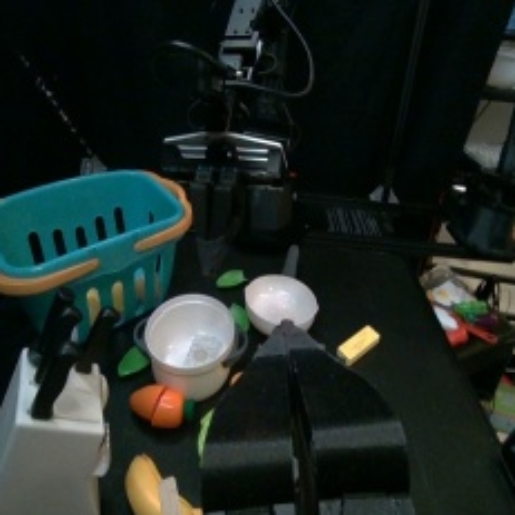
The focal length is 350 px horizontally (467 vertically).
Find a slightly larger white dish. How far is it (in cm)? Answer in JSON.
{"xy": [190, 339], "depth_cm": 48.1}
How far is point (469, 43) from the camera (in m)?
0.79
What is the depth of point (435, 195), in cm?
93.7
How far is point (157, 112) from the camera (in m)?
0.82
